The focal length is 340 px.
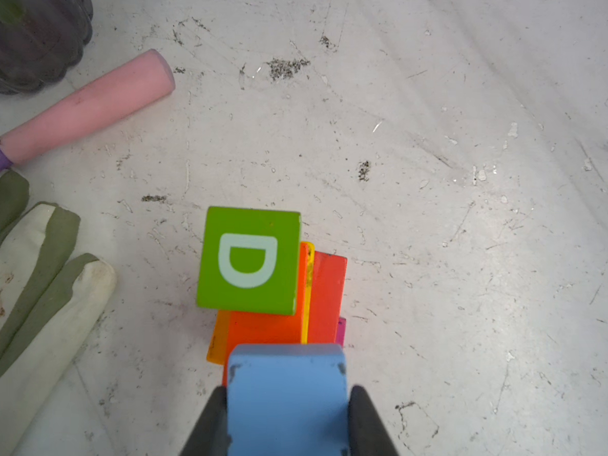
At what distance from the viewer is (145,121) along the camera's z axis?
0.221m

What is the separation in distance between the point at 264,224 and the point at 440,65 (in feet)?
0.614

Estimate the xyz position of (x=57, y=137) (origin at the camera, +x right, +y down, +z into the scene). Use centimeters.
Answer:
(-14.2, -4.9, 19.3)

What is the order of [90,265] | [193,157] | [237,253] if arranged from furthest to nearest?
[193,157] → [90,265] → [237,253]

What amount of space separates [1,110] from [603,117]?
391 millimetres

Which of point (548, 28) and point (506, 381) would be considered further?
point (548, 28)

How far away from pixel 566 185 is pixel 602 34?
4.16 inches

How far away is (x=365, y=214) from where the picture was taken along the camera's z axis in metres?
0.212

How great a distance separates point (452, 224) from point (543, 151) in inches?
2.92

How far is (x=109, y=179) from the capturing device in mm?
214

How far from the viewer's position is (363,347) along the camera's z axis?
0.199 metres

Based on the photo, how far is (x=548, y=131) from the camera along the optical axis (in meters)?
0.221

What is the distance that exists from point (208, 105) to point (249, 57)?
0.042 metres

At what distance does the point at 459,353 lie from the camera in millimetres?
199

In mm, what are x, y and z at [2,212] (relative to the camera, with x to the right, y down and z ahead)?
(-175, -8, 194)

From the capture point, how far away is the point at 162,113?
22.2cm

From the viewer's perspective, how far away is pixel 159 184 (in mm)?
214

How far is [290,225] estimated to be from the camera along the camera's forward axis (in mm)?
108

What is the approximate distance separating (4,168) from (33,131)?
27mm

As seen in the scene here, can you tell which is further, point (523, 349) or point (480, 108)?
point (480, 108)

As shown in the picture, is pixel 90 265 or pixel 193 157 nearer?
pixel 90 265

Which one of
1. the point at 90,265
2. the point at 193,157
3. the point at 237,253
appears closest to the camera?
the point at 237,253

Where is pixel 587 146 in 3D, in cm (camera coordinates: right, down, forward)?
(17.5, -4.8, 22.0)
